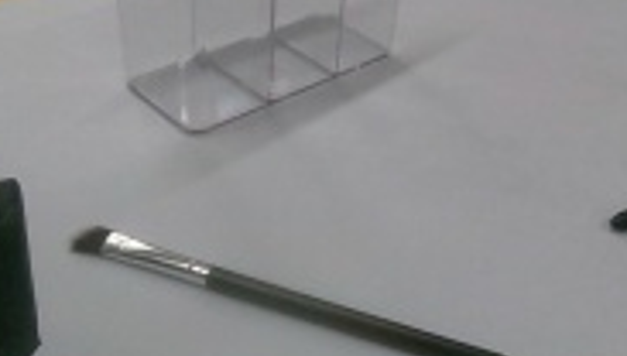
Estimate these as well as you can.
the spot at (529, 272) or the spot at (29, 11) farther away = The spot at (29, 11)
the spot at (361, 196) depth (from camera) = 291 millimetres
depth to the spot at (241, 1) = 293 millimetres
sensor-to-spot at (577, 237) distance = 279 millimetres
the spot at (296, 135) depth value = 322 millimetres
